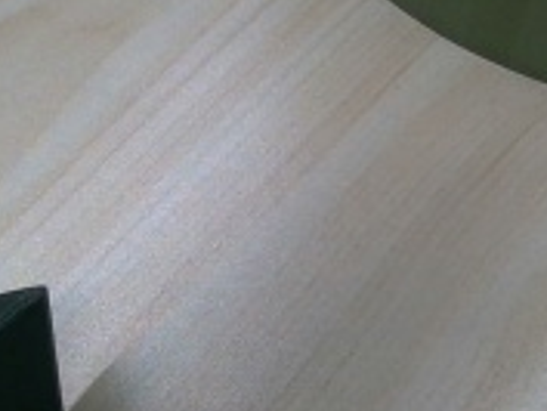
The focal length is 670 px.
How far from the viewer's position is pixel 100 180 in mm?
121

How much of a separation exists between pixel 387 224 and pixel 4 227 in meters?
0.065

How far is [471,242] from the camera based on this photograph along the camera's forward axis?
110mm

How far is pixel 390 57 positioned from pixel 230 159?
0.038 meters

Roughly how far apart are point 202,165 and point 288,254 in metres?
0.024

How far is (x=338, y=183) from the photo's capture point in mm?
118

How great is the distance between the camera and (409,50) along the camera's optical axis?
5.24 inches

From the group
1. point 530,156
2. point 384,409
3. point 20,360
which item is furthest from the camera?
point 530,156

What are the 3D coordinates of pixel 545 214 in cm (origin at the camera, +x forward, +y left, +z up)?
(11.2, -4.7, -0.2)

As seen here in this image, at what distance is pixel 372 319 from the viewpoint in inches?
4.10

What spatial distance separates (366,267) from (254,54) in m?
0.051

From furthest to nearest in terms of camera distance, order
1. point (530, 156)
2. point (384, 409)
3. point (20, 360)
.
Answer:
point (530, 156) > point (384, 409) > point (20, 360)

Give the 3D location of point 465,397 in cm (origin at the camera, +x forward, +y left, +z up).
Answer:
(9.7, -2.9, -2.9)

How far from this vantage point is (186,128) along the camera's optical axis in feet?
0.413

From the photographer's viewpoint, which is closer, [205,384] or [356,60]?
[205,384]

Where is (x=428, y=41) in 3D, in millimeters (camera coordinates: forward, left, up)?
(134, -31, 32)

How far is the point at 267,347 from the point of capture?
103 mm

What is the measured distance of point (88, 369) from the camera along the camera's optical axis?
103mm

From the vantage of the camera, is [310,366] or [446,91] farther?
[446,91]

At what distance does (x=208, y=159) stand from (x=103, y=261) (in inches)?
1.01

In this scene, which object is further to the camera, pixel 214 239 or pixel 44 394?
pixel 214 239

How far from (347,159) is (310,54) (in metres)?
0.026

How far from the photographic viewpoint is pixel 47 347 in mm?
82
